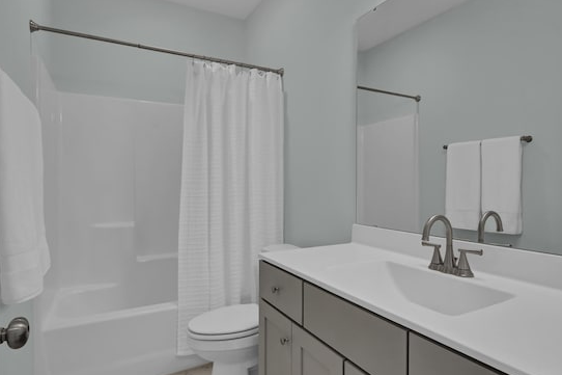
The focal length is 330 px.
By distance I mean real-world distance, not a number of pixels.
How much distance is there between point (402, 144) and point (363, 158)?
9.2 inches

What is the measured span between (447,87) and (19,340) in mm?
1458

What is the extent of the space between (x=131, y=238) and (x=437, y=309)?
2398mm

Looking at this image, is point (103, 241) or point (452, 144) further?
point (103, 241)

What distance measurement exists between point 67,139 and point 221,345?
2.01 metres

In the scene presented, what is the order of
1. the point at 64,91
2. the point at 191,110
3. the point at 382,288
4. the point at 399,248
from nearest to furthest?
the point at 382,288 < the point at 399,248 < the point at 191,110 < the point at 64,91

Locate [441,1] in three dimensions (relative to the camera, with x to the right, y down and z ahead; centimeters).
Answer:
(64, -74, 128)

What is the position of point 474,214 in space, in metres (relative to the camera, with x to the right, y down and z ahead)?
(0.70, 0.10, 1.17)

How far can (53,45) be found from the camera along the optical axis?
2380mm

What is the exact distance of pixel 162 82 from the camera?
2789mm

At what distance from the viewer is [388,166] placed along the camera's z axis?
155cm

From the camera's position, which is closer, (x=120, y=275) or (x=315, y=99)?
(x=315, y=99)

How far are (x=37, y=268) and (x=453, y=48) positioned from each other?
1.71m

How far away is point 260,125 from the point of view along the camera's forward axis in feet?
7.04

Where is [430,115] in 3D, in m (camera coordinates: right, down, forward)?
(0.62, -0.30, 1.34)

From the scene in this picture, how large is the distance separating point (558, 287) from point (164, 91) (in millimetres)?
2818

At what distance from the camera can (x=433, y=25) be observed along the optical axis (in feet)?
4.35

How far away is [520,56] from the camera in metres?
1.03

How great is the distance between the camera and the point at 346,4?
1.74 metres

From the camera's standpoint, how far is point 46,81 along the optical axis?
6.71ft

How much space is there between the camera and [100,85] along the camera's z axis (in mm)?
2578

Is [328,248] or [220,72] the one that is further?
[220,72]

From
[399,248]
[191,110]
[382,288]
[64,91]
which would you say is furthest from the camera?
[64,91]
